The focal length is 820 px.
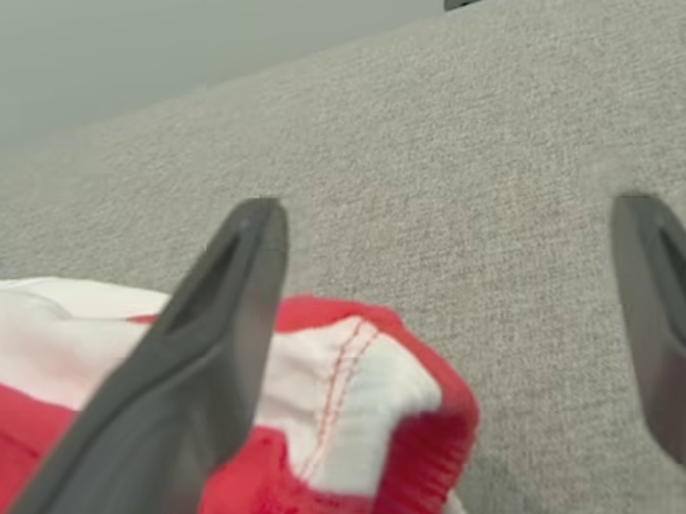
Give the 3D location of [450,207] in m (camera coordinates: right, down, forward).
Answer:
(0.031, -0.014, 0.234)

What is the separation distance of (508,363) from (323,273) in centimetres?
7.0

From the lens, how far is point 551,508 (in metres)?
0.160

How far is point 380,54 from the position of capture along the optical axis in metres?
0.344

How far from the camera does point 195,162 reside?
0.333 metres

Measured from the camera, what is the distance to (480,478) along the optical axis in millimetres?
170

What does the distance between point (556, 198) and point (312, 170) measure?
9.6 cm

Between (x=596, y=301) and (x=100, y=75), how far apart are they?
69.9 cm

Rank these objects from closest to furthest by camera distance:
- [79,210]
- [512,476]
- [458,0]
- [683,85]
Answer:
[512,476] < [683,85] < [79,210] < [458,0]

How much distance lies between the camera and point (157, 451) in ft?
0.252

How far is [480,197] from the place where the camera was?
9.11 inches

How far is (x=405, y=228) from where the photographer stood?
23.7 centimetres

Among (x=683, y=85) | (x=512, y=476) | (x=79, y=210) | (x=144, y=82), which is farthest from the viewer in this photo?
(x=144, y=82)

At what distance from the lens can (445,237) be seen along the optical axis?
0.739 ft

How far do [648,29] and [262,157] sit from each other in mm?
146

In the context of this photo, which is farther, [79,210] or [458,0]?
[458,0]

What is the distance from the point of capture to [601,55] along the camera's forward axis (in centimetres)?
26.0

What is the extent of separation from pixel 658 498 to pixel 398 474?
0.058 m

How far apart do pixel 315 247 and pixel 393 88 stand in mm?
88

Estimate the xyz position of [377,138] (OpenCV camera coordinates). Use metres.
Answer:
(0.012, -0.041, 0.283)

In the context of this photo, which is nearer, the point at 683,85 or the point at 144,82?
the point at 683,85

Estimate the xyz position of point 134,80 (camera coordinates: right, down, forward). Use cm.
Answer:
(-20.0, -17.0, 79.5)

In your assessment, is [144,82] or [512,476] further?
[144,82]
